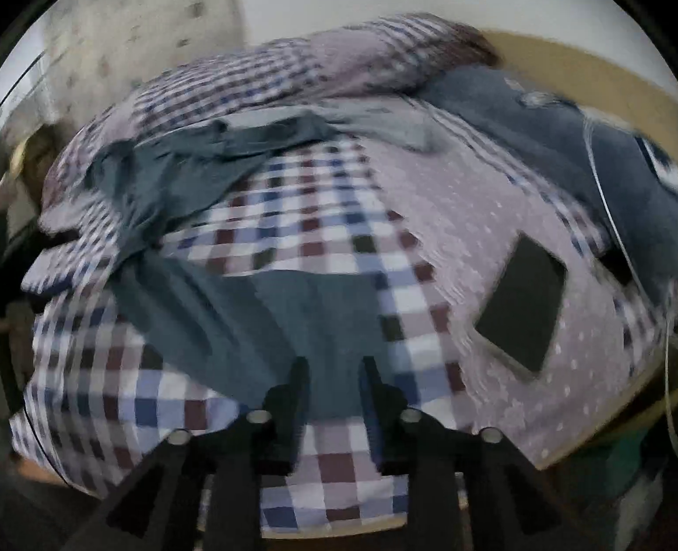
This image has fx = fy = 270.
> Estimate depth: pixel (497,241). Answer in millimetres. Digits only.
255
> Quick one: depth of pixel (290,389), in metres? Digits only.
0.092
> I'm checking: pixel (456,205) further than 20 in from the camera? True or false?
False
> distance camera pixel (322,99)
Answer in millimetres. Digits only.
745
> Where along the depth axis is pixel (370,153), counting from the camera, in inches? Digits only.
17.4
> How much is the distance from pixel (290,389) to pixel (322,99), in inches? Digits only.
35.4
